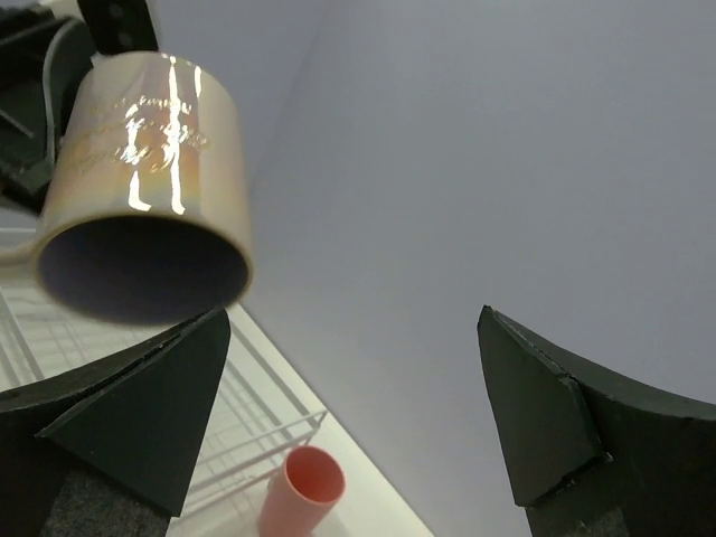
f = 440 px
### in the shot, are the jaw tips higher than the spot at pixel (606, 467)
Yes.

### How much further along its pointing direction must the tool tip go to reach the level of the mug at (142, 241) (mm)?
72 mm.

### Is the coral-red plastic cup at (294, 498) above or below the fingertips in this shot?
Below.

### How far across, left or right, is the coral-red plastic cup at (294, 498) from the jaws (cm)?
Left by 7.3 cm.

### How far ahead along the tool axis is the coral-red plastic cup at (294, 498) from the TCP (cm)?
2.8 cm.

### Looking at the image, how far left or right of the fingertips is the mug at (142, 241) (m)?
Left by 0.111 m.

